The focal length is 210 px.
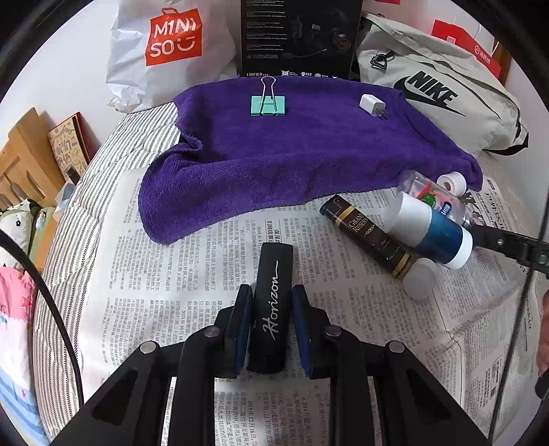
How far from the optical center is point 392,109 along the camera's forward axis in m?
0.257

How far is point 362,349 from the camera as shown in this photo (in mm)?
69

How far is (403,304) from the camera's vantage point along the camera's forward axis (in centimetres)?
11.9

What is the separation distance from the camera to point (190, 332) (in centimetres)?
10.9

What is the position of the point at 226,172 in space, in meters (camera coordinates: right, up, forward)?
(-0.029, 0.043, 0.130)

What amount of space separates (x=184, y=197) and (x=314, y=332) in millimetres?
111

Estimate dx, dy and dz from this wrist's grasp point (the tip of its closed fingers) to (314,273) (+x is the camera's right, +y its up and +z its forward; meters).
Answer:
(0.028, 0.012, 0.002)

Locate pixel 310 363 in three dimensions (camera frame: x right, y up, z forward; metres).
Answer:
(0.014, -0.046, 0.067)

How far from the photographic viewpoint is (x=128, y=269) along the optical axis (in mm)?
127

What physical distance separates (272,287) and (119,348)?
4.38 inches

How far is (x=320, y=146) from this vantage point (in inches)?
7.67

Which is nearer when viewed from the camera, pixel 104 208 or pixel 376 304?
pixel 376 304

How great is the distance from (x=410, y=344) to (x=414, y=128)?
0.991 ft

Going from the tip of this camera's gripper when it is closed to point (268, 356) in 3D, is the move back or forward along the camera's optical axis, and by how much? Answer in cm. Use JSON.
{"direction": "back", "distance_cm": 3.3}

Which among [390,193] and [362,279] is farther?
[390,193]

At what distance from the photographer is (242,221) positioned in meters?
0.152

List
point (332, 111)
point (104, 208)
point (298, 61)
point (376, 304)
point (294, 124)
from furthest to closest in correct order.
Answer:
point (298, 61) → point (332, 111) → point (294, 124) → point (104, 208) → point (376, 304)

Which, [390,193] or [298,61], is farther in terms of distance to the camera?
[298,61]

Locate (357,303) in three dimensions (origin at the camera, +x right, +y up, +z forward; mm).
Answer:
(54, -41, 121)

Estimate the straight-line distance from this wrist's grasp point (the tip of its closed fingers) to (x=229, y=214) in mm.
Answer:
63

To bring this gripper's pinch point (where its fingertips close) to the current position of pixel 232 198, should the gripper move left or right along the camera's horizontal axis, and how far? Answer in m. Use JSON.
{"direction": "left", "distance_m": 0.027}

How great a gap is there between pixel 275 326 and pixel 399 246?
0.339 ft

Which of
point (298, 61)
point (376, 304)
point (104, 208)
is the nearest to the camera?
point (376, 304)

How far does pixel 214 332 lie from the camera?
0.251 feet

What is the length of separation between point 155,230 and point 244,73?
34.2 centimetres

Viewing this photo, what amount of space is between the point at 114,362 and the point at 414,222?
222 mm

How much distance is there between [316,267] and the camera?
0.442 feet
